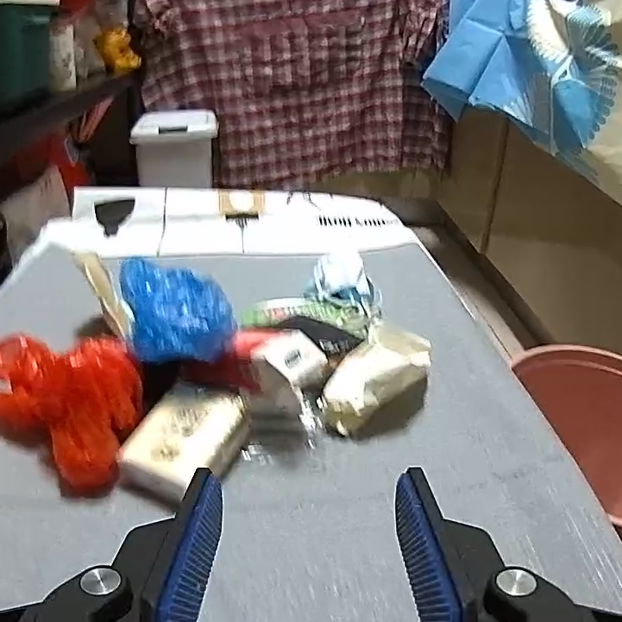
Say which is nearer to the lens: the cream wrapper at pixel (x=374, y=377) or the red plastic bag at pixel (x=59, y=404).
red plastic bag
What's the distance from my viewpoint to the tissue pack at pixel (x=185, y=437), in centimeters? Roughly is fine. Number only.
30
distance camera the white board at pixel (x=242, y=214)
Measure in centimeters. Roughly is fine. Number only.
64
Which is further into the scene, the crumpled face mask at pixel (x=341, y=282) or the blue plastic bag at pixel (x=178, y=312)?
crumpled face mask
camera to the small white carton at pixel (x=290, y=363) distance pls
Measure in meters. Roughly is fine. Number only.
0.32
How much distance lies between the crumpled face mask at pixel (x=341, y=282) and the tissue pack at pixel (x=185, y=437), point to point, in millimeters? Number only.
234
